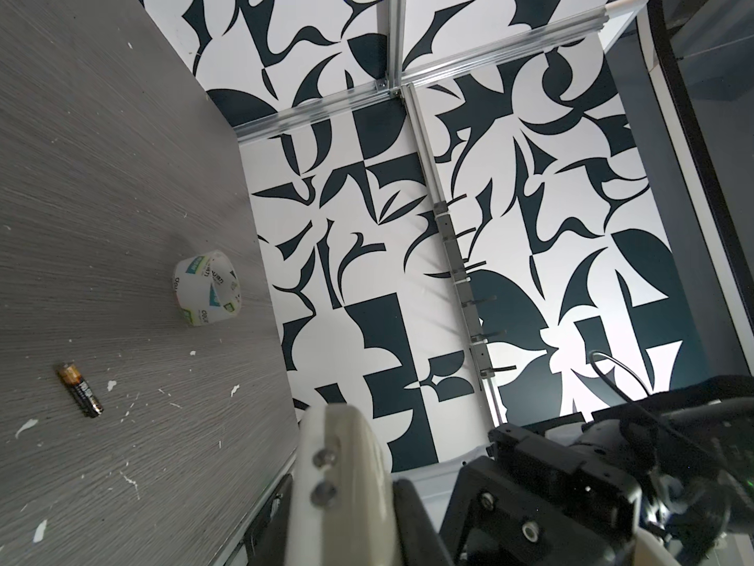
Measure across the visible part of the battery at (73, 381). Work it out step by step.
Physical size ≈ 4.5 cm
Opposite edges: (62, 364), (96, 415)
Apparent size = sqrt((96 - 62)^2 + (415 - 364)^2) = 61 px
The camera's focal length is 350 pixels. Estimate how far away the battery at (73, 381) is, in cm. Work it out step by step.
Depth = focal length * physical size / apparent size = 350 * 4.5 / 61 = 25.8 cm
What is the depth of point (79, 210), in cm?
31.0
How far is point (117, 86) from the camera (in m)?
0.41
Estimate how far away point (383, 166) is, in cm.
89.2
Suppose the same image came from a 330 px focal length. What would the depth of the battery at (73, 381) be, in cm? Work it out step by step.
Depth = focal length * physical size / apparent size = 330 * 4.5 / 61 = 24.3 cm
